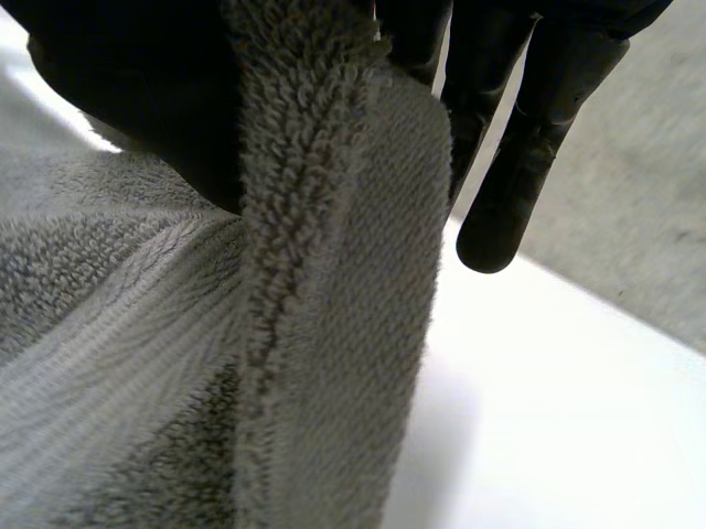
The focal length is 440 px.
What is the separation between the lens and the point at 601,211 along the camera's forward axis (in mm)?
511

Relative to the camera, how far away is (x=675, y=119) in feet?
1.499

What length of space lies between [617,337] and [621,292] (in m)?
0.121

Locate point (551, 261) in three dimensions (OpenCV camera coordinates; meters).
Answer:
(0.258, 0.001, 0.553)

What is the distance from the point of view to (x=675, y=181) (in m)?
0.469

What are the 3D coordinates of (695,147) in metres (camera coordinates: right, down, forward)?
(0.365, -0.120, 0.454)

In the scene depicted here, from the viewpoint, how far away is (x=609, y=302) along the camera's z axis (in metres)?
0.528

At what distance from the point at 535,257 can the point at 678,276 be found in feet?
0.502

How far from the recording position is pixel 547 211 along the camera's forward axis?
21.32 inches

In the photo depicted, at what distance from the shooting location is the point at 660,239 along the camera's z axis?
1.600ft

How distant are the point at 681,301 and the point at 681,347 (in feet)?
0.180

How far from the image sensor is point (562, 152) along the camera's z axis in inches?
20.39

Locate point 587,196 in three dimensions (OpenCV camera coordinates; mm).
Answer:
(284, -77, 515)

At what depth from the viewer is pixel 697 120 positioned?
1.470 ft

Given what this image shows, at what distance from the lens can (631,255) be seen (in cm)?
50.6

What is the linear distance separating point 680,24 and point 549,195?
0.677 ft
